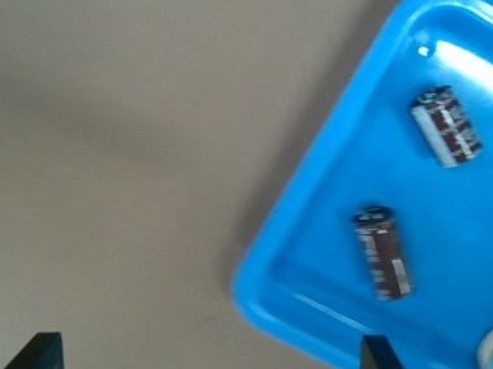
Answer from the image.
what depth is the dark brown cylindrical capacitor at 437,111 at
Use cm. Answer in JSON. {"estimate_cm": 31.0}
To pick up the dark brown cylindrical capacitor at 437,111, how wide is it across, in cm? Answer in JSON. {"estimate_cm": 2.7}
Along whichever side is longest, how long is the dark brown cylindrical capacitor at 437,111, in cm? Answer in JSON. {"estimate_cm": 4.9}
